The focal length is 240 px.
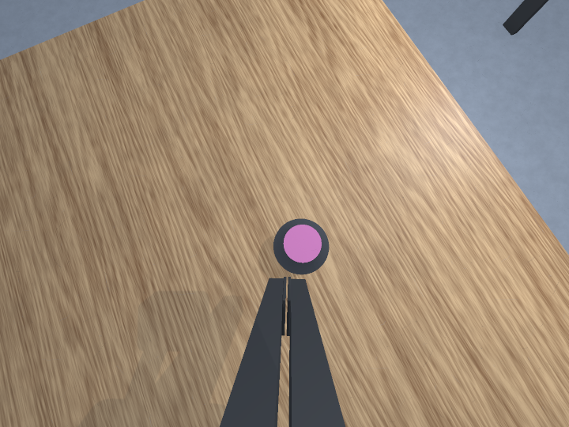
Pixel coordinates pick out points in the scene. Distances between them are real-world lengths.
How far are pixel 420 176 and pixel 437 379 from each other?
23.2cm

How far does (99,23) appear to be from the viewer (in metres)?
0.371

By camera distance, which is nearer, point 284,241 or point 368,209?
point 284,241

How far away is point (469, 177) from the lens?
30.2 cm

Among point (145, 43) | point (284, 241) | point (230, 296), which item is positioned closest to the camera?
point (284, 241)

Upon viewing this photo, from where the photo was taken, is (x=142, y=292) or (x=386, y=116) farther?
(x=386, y=116)

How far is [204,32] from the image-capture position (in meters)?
0.361

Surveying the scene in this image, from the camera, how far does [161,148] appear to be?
1.066ft

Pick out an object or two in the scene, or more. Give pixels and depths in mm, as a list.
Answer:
- bottle (301, 246): 187 mm

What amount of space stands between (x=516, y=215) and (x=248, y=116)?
36.2cm

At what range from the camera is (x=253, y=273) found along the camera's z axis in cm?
28.8

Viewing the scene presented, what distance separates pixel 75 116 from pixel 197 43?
0.204 meters

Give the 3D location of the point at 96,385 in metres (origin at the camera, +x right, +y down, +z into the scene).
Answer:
(-0.212, 0.194, 0.269)

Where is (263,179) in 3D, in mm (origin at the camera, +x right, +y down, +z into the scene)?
(-27, -45, 311)

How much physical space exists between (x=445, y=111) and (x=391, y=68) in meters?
0.096

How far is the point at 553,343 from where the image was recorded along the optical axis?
0.262 meters

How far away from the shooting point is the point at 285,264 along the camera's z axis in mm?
210

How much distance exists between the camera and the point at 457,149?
0.310 meters
